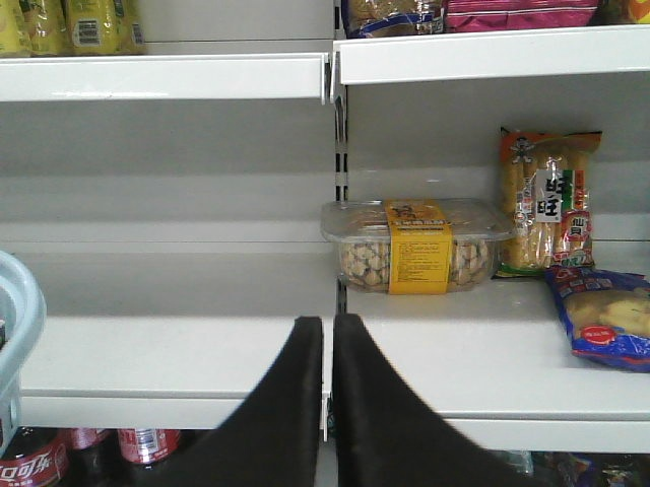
Can you tell me the distance from the gripper's fingers to the basket located at [21, 296] in cm? No need to be exact.
~26 cm
